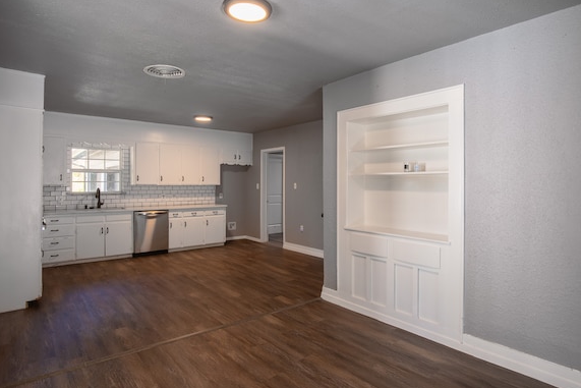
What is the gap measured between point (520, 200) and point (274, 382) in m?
2.11

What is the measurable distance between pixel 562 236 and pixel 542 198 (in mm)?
274

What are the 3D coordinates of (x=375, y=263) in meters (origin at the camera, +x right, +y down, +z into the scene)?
(0.84, 0.67, 3.24)

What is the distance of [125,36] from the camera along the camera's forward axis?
261cm

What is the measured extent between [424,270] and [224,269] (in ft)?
10.4

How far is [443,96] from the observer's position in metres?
2.71

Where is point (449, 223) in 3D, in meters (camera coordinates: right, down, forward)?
(1.30, 0.24, 2.69)

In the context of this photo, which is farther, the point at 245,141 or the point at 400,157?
the point at 245,141

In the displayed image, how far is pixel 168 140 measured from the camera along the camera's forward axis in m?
6.52

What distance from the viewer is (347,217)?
11.6ft

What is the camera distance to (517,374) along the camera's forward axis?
2.27 meters

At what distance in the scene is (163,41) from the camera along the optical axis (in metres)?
2.69

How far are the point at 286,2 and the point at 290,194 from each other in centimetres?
472

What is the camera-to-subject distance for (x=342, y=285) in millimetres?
3559

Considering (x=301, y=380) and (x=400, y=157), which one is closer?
(x=301, y=380)

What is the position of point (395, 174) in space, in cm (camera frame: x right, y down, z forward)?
(99, -18, 311)

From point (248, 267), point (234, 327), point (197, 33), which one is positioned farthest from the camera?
point (248, 267)

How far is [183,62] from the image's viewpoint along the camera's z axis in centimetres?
316

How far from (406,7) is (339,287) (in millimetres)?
2666

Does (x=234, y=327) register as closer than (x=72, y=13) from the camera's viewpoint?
No

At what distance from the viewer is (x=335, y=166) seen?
12.0 ft

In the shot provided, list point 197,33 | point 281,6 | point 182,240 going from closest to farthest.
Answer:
point 281,6 < point 197,33 < point 182,240

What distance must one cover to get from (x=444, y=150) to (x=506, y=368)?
179 cm
